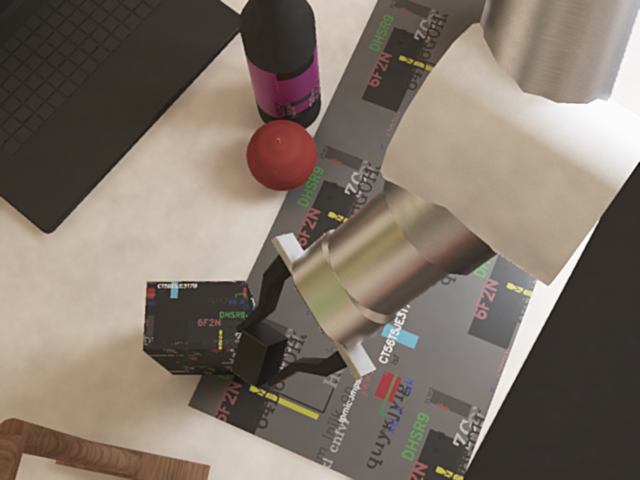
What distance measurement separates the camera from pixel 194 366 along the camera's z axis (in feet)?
3.057

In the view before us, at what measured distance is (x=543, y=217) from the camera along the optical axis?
1.606 ft

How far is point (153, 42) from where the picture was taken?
109.8 centimetres

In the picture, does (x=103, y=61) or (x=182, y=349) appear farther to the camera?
(x=103, y=61)

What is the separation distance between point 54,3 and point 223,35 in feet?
0.705

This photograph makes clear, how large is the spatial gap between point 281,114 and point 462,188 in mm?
540

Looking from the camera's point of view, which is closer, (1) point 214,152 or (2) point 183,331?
(2) point 183,331

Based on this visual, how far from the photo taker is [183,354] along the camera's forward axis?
864mm

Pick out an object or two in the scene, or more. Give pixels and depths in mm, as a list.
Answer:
- block (259, 353): 664 mm

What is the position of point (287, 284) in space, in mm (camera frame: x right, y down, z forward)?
(-36, 50, 1014)

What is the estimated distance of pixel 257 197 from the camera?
1.047 metres

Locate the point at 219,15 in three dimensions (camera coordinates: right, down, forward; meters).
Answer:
(-0.122, -0.273, 1.105)

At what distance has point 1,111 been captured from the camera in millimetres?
1076

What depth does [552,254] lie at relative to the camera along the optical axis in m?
0.496

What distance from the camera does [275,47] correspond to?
884mm

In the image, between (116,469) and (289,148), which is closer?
(116,469)

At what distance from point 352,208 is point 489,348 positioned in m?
0.218

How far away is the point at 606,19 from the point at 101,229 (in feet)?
2.281
